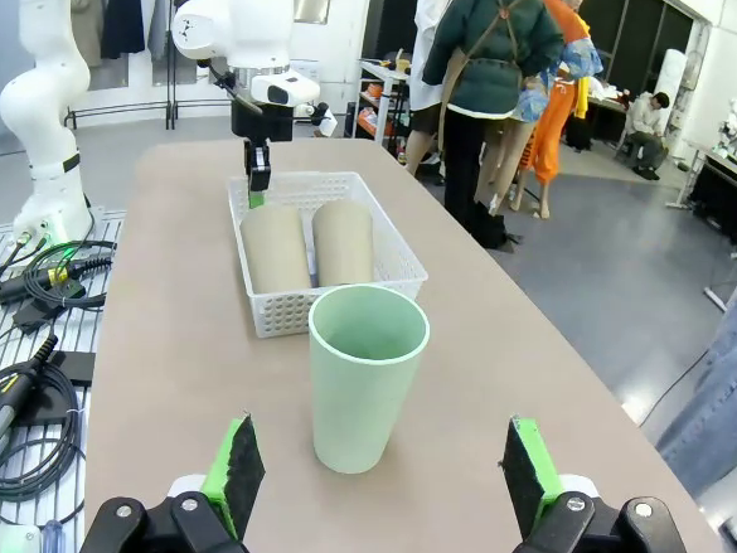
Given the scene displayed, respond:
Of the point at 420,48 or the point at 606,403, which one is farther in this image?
the point at 420,48

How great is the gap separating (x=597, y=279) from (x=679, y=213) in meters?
2.34

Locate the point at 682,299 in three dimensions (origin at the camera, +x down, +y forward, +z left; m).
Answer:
(0.128, 2.515, -2.057)

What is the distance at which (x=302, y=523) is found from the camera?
0.34 metres

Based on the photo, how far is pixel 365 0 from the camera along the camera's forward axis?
3.79 m

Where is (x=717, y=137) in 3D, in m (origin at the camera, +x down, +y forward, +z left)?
(-1.871, 4.537, -4.514)

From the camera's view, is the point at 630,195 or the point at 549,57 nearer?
the point at 549,57

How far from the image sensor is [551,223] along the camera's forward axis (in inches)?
120.48

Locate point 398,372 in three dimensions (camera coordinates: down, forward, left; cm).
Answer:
(6.5, 30.5, -2.0)

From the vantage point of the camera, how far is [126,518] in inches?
3.22

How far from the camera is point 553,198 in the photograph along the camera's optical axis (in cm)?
346.7

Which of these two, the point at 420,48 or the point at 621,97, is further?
the point at 621,97

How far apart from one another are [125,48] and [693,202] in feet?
19.27

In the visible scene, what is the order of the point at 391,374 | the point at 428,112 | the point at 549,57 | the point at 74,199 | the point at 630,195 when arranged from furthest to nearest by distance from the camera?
the point at 630,195
the point at 428,112
the point at 549,57
the point at 74,199
the point at 391,374

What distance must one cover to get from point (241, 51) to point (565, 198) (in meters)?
3.49

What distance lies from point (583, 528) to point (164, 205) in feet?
2.65

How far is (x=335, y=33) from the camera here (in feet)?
12.80

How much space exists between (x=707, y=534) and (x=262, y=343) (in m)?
0.56

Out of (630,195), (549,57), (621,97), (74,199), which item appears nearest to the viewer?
(74,199)

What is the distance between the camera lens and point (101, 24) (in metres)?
3.00

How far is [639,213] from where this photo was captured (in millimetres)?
3625

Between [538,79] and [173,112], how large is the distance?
9.939 feet

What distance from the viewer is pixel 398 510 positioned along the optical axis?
1.200ft
